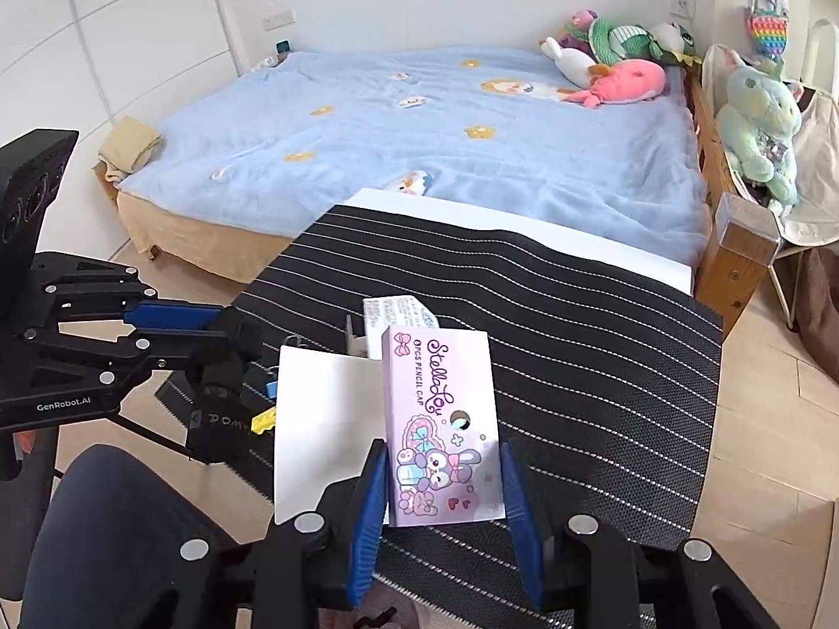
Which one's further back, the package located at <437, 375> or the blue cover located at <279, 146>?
the blue cover

